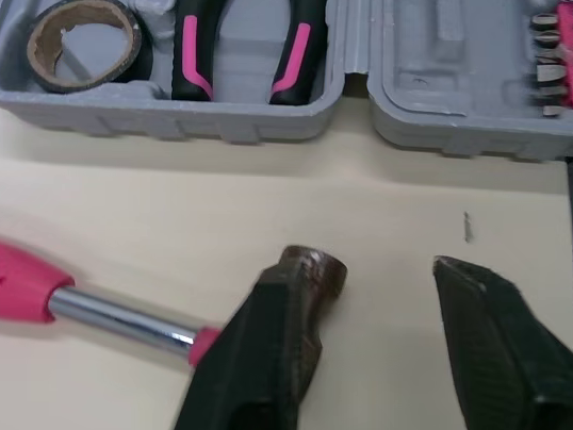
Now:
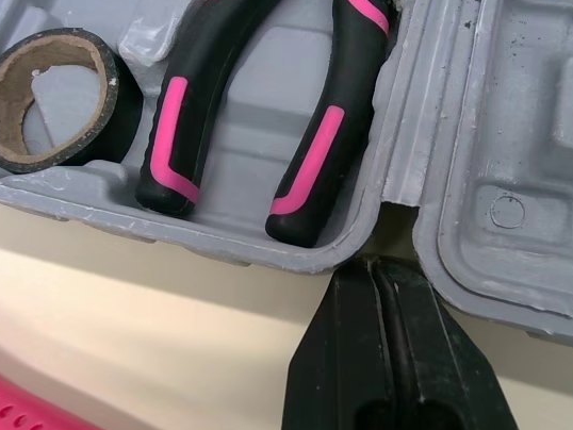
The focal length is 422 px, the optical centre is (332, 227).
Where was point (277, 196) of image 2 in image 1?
[275, 80]
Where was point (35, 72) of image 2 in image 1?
[63, 31]
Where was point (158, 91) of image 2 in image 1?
[169, 33]
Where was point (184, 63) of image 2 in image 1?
[191, 7]
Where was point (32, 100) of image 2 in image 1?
[60, 53]
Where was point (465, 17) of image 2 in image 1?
out of view
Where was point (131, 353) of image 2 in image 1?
[175, 225]
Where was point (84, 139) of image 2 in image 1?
[123, 65]
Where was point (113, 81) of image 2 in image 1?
[136, 26]
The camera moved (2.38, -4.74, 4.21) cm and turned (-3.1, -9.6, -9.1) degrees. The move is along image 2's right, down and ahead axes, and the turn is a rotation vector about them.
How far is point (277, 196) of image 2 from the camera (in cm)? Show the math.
Match in image 1: (275, 80)
Lens distortion: small
Without the rotation = (275, 80) rotated by (3.1, 9.6, 9.1) degrees = (371, 53)
Disparity in y = 53 - 196 = -143 px
Pixels from centre = 53 - 227 = -174 px
Depth = (focal length * move down - pixels from centre * move ahead) / disparity = (422 * (-4.74) - (-174) * 4.21) / (-143) = (-2000.28 - (-732.54)) / (-143) = -1267.74 / (-143) = 8.9 cm
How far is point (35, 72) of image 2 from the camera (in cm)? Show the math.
Match in image 1: (63, 31)
Lens distortion: small
Without the rotation = (63, 31) rotated by (3.1, 9.6, 9.1) degrees = (181, -13)
Disparity in x = 181 - 35 = 146 px
Pixels from centre = 181 - 332 = -151 px
Depth = (focal length * move right - pixels from centre * move ahead) / disparity = (422 * 2.38 - (-151) * 4.21) / 146 = (1004.36 - (-635.71)) / 146 = 1640.07 / 146 = 11.2 cm
